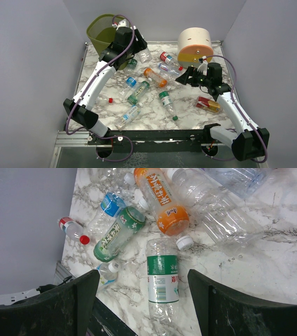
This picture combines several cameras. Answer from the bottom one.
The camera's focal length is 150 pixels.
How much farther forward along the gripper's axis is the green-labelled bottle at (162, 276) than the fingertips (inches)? approximately 2.7 inches
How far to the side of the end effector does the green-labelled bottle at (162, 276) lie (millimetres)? right: 32 millimetres
